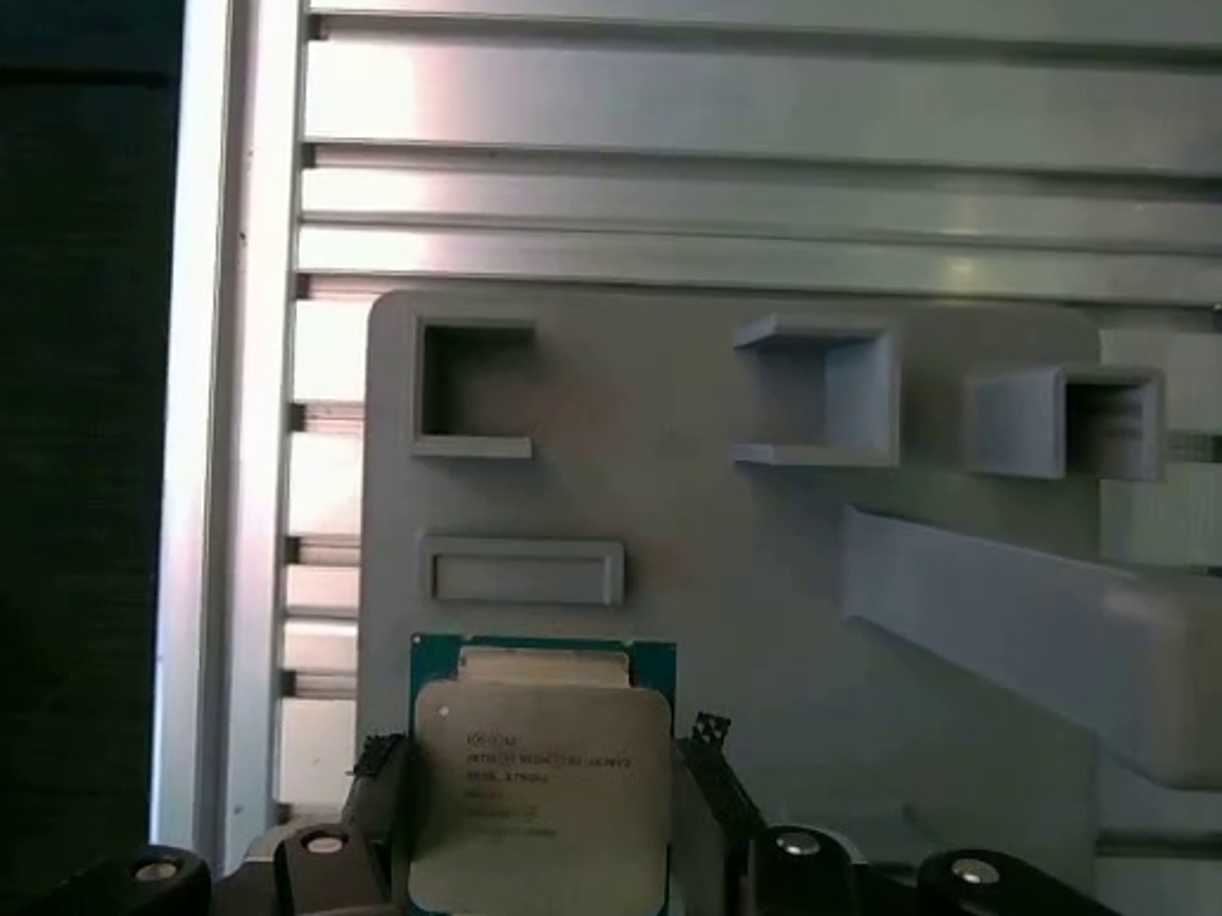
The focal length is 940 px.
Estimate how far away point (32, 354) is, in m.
1.13
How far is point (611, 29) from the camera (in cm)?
28.8
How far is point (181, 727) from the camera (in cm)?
28.1
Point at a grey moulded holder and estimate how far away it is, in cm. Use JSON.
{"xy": [826, 371], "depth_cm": 27.5}
